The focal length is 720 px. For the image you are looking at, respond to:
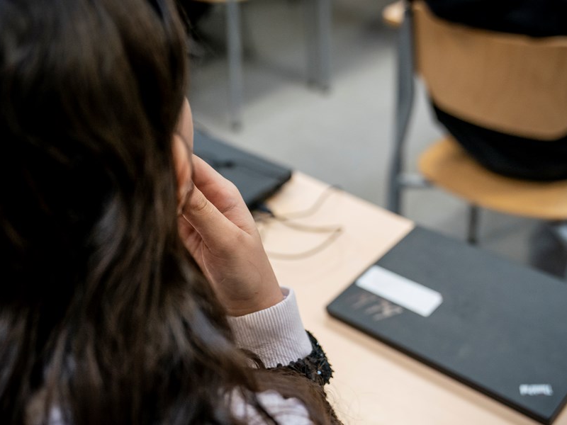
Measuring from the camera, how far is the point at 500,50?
1386 mm

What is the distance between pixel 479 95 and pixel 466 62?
0.24 feet

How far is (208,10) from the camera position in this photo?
3043 mm

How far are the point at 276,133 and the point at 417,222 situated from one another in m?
0.74

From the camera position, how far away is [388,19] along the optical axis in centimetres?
174

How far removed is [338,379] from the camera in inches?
34.0

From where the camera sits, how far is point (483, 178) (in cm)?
163

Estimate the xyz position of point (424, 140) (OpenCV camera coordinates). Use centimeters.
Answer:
(51, -26, 260)

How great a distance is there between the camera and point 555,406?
31.1 inches

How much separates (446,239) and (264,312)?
0.38 m

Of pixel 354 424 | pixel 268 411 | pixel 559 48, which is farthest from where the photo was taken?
pixel 559 48

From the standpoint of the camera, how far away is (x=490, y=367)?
841 millimetres

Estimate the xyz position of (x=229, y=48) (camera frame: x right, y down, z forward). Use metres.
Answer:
(-0.19, -0.59, 2.58)

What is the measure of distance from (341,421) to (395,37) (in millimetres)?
2748

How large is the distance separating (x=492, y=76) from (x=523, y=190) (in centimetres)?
29

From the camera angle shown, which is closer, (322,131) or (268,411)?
(268,411)

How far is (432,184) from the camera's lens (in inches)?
66.1

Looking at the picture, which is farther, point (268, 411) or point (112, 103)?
point (268, 411)

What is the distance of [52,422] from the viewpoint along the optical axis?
0.52 m

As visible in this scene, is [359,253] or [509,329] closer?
[509,329]

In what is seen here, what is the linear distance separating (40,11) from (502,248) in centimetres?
180

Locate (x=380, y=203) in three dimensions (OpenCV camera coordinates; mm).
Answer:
(305, -28, 2252)

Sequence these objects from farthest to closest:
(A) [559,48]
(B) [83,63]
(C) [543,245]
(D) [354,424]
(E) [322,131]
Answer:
(E) [322,131] → (C) [543,245] → (A) [559,48] → (D) [354,424] → (B) [83,63]
